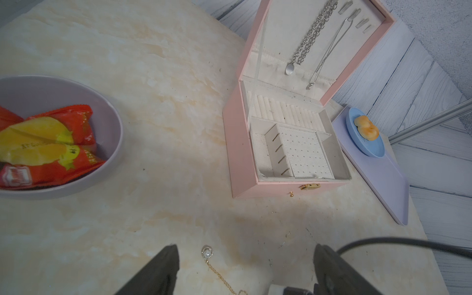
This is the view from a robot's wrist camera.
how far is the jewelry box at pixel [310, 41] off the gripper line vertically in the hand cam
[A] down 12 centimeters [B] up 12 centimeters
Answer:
B
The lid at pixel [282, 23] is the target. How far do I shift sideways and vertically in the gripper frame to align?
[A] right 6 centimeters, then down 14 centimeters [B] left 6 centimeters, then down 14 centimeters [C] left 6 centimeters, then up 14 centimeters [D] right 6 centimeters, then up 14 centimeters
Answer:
D
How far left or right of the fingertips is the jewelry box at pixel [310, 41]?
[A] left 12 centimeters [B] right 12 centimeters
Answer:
B
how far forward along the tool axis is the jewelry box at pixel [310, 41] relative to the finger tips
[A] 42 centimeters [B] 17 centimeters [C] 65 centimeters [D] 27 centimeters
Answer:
D
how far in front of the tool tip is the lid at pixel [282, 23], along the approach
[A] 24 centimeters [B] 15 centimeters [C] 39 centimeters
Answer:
A
